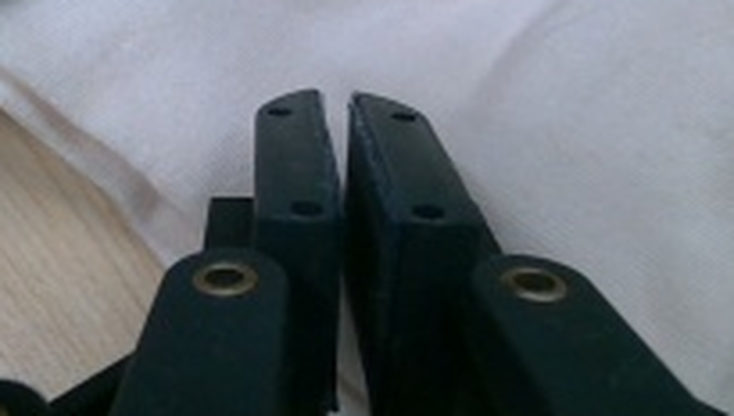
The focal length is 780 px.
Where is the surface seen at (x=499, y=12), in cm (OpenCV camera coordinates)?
(1.9, -2.8, 11.3)

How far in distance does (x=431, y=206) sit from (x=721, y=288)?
1.49 inches

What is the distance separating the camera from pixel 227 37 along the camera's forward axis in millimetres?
101

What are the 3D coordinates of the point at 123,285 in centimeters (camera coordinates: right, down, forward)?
(-3.5, 1.1, 11.1)

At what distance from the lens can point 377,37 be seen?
0.361ft

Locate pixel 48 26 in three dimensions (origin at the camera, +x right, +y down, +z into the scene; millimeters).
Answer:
(-40, -23, 93)

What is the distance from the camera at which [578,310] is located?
0.068 metres

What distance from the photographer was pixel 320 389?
0.256ft

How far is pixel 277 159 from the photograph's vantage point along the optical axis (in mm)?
84

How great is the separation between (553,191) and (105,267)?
0.063m

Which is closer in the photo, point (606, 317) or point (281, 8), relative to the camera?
point (606, 317)

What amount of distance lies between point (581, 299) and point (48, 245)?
8.0 cm

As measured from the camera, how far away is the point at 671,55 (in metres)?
0.102

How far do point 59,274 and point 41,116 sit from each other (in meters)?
0.026

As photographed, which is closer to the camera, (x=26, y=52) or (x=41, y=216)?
(x=26, y=52)

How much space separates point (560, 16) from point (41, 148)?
0.082 m

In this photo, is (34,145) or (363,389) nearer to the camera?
(363,389)

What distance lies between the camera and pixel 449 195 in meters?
0.077

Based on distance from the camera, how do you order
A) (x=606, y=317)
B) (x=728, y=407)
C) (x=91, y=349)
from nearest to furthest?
1. (x=606, y=317)
2. (x=728, y=407)
3. (x=91, y=349)

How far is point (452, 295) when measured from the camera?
0.246ft

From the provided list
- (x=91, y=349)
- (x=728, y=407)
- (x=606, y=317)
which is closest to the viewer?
(x=606, y=317)

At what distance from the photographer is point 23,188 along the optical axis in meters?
0.118
